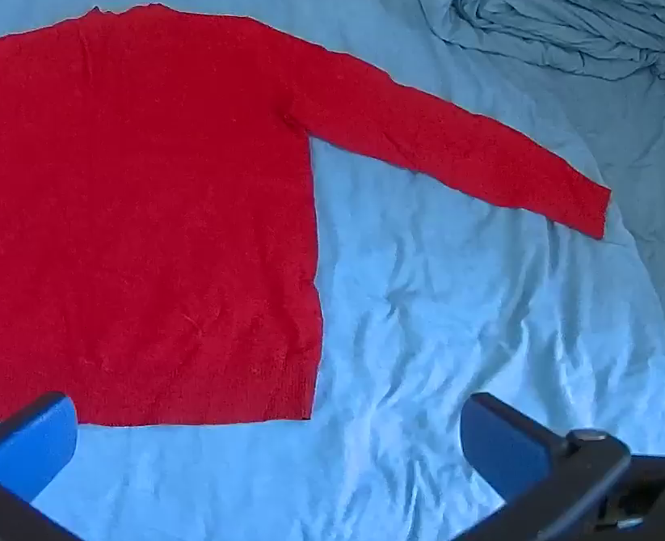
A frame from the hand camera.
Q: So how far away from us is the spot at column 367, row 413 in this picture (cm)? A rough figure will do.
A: 55
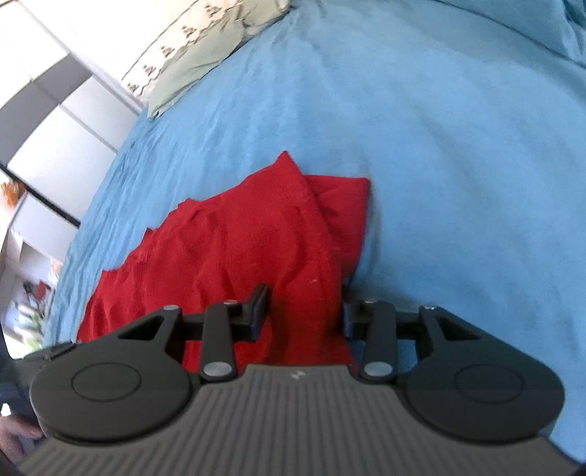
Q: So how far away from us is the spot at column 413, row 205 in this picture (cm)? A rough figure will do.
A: 14
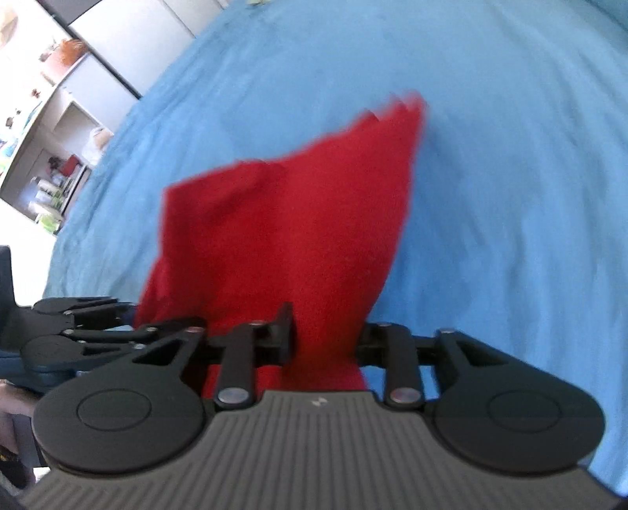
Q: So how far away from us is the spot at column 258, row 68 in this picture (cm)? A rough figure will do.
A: 46
